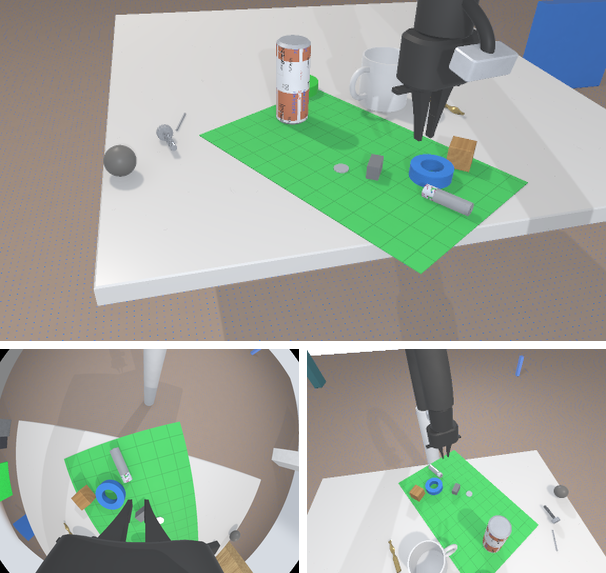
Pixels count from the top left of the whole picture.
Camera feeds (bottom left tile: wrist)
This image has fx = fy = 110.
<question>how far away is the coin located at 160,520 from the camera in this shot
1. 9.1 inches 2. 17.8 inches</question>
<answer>1</answer>
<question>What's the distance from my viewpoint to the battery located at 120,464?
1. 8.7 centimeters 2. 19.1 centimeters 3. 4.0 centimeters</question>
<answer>2</answer>
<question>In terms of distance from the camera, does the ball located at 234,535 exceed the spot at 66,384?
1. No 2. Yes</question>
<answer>1</answer>
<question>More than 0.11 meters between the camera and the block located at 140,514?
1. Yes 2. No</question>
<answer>1</answer>
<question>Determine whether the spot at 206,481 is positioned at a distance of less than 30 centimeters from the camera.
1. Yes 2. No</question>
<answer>1</answer>
